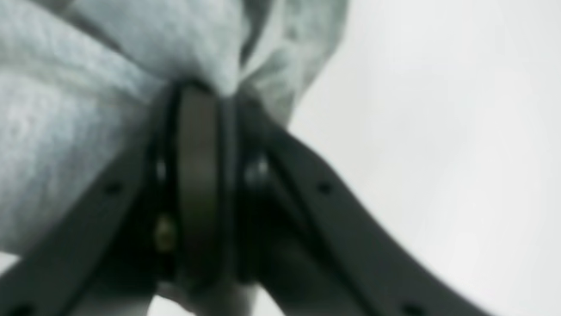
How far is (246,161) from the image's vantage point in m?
0.094

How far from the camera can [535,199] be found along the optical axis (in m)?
0.312

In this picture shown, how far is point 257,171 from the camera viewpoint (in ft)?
0.306

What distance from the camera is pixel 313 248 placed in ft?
0.247

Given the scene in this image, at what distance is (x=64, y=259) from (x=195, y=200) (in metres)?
0.029

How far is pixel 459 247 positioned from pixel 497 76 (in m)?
0.114

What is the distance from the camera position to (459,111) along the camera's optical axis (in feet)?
1.021

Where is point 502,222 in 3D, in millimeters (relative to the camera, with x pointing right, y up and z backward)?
(132, -39, -305)

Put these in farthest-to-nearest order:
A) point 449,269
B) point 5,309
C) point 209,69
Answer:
point 449,269 → point 209,69 → point 5,309

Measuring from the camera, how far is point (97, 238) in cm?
6.9

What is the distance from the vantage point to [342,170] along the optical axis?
0.288m

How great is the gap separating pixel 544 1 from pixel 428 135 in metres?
0.131

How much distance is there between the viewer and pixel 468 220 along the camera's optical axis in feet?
0.984

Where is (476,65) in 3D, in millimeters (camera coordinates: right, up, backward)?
(124, 60, -319)

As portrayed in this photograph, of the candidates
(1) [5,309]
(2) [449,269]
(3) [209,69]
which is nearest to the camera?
(1) [5,309]

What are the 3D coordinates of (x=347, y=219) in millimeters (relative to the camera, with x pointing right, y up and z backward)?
(10, -10, -78)

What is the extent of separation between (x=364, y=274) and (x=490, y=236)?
0.263 meters

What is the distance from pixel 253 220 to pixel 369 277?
3.5cm

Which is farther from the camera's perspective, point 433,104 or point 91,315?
point 433,104

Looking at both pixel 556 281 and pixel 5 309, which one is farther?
pixel 556 281

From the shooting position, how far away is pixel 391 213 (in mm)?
290

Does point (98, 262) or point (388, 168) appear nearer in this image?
point (98, 262)

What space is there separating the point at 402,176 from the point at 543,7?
159 millimetres
